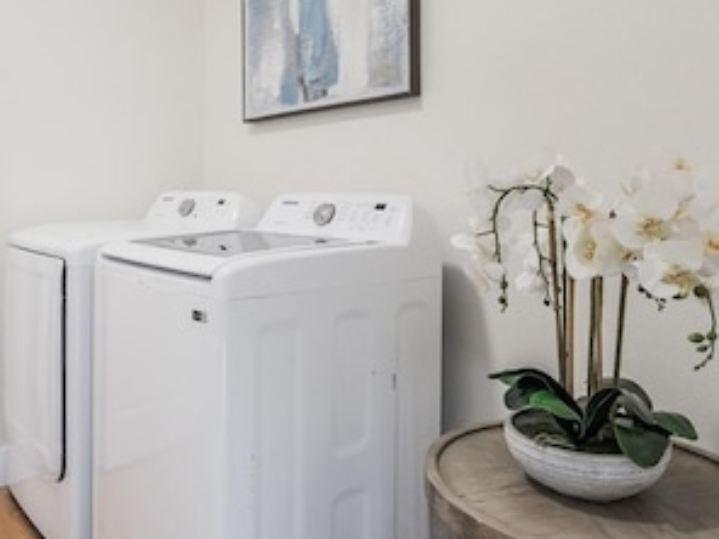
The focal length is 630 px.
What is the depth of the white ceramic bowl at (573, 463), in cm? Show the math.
Edges: (503, 436), (669, 463)
Physical span: about 24.2 cm
Span in the image = sqrt((669 - 503)^2 + (463 - 436)^2) = 168 px
Distance = focal length * physical span / span in the image = 630 * 24.2 / 168 = 90.8 cm
